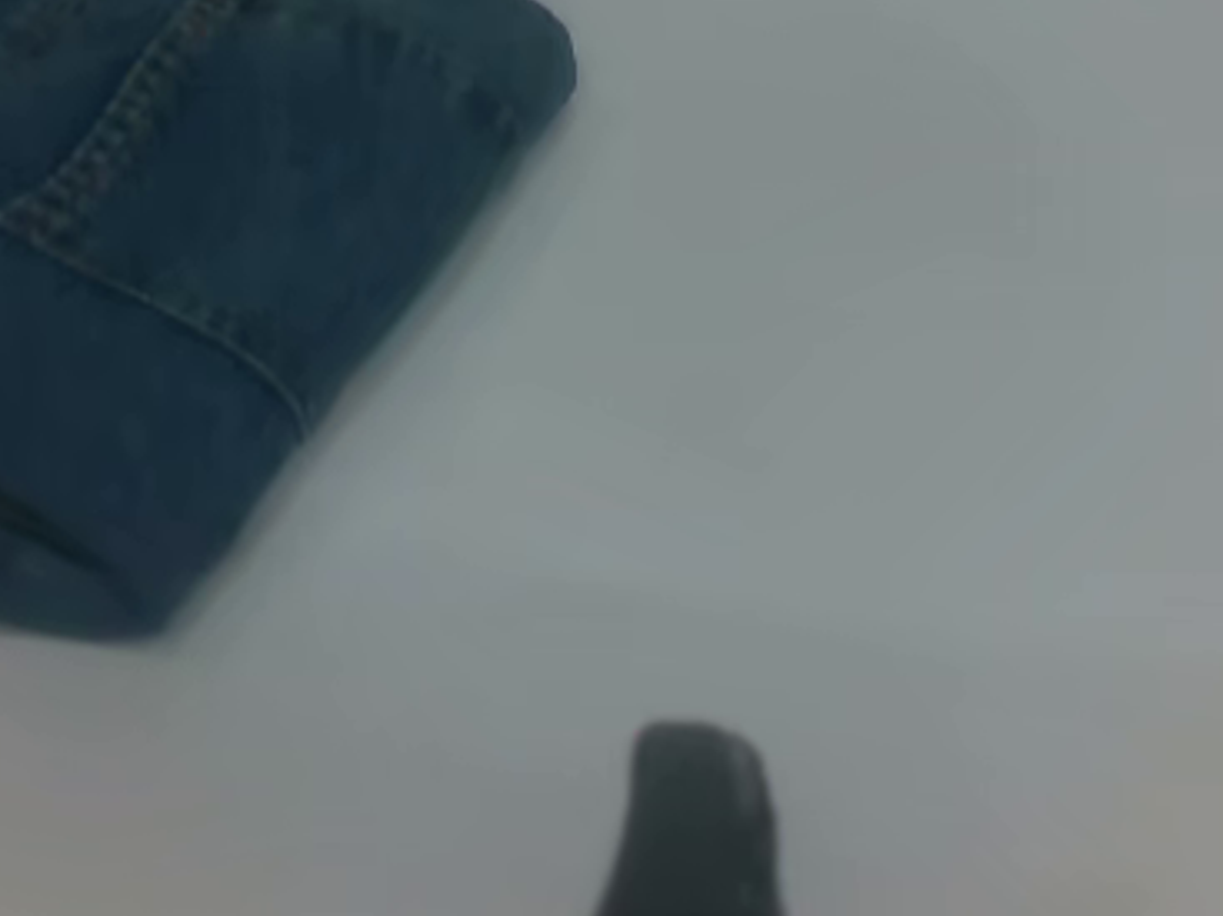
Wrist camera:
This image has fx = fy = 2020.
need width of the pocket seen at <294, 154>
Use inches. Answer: 4.1 inches.
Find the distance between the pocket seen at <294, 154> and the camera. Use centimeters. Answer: 55.6 centimeters.
